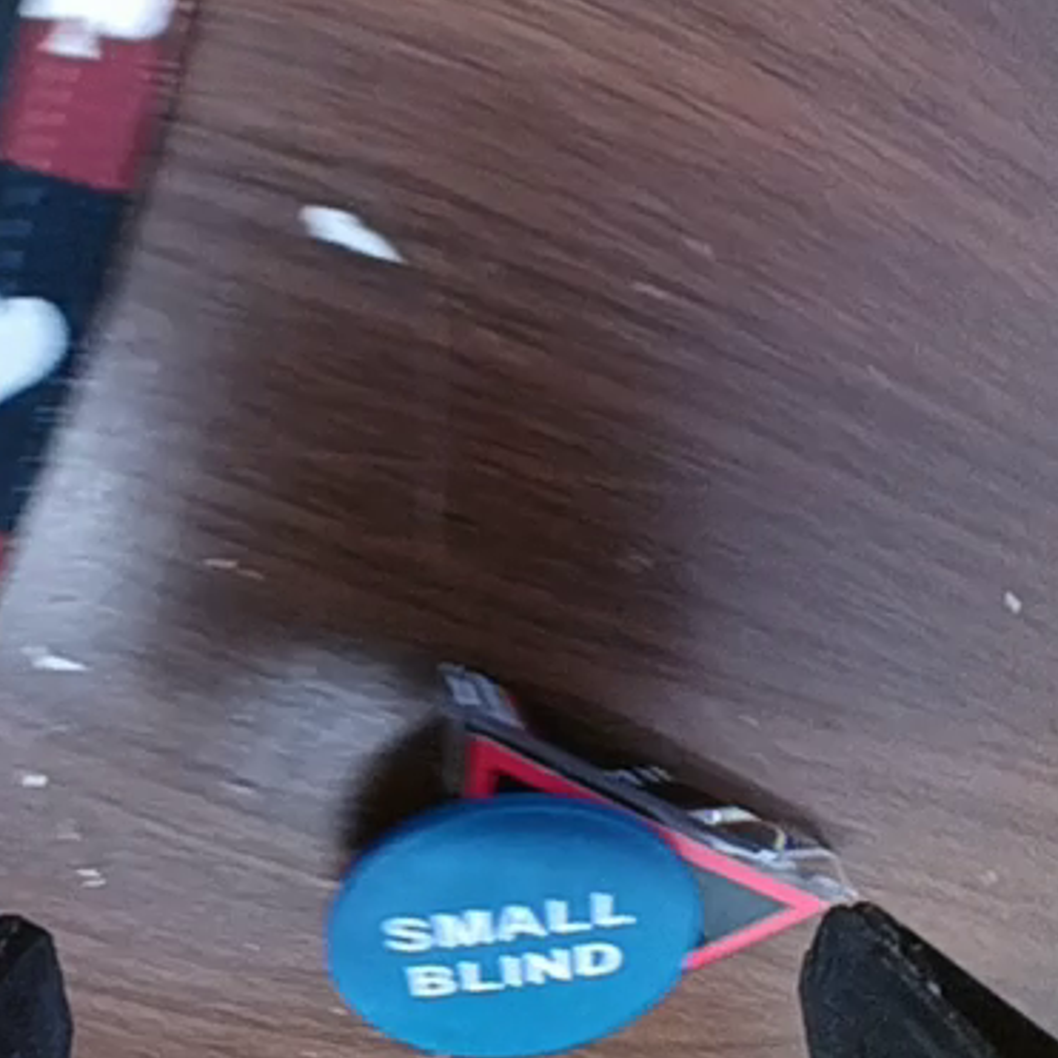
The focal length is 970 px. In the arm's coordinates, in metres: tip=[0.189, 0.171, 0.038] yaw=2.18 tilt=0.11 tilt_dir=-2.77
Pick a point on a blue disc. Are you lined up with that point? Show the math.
Blue disc: pixel (511, 925)
Spot straight below the gripper: (431, 880)
Gap right in the picture ≈ 0.010 m
Gap up in the picture ≈ -0.008 m
Picture right, in the arm's axes = (cos(yaw), sin(yaw)) = (cos(2.18), sin(2.18)) = (-0.572, 0.820)
Picture up, in the arm's axes = (-sin(yaw), cos(yaw)) = (-0.820, -0.572)
Move = gap right * picture right + gap up * picture up = 0.010 * (-0.572, 0.820) + (-0.008) * (-0.820, -0.572) = (0.001, 0.013) m
Goal = tip + move = (0.189, 0.171) + (0.001, 0.013) = (0.190, 0.184) m
Distance to move = sqrt(0.001^2 + 0.013^2) = 0.013 m
Lined up (within 0.02 m)? 0.013 < 0.02, so yes
